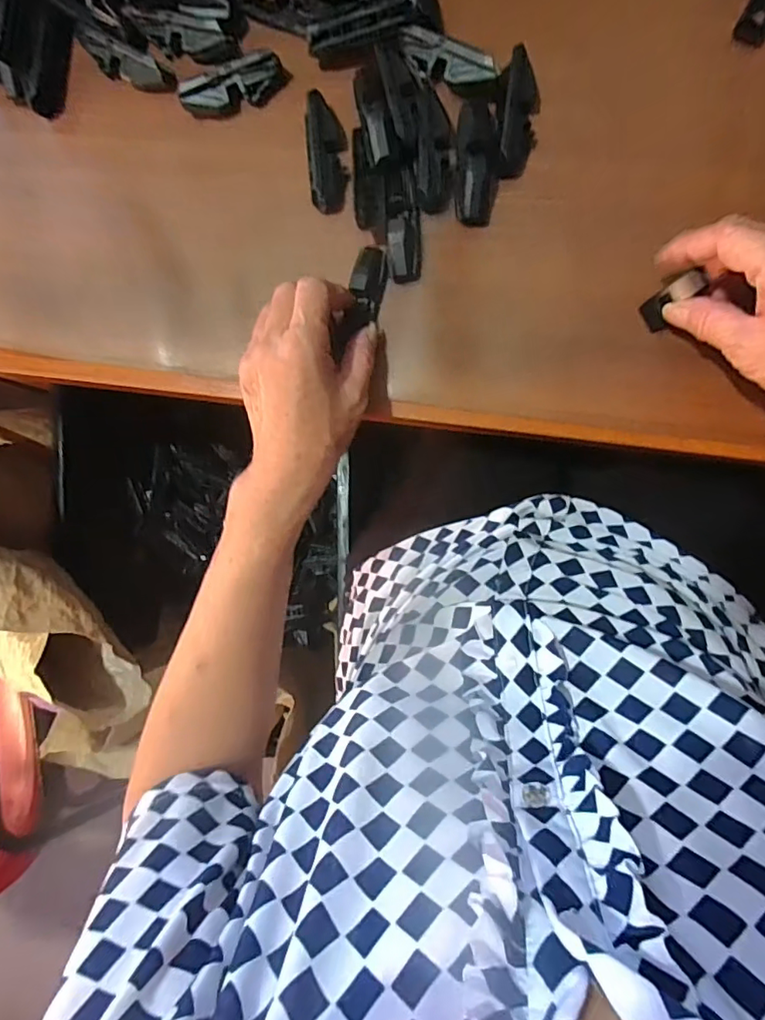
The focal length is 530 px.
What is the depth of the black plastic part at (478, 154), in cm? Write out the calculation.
Edges: (476, 97), (476, 227)
Physical size ≈ 8.3 cm
Size in pixels = 227 − 97 = 130 px
Depth = focal length × physical size / size in pixels = 530 × 8.3 / 130 = 33.8 cm
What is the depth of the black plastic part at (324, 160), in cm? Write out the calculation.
Edges: (318, 90), (327, 215)
Physical size ≈ 8.6 cm
Size in pixels = √((327 − 318)² + (215 − 90)²) = 125 px
Depth = focal length × physical size / size in pixels = 530 × 8.6 / 125 = 36.5 cm
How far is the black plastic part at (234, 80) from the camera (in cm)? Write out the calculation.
Edges: (185, 109), (284, 67)
Physical size ≈ 7.5 cm
Size in pixels = √((284 − 185)² + (109 − 67)²) = 108 px
Depth = focal length × physical size / size in pixels = 530 × 7.5 / 108 = 36.8 cm
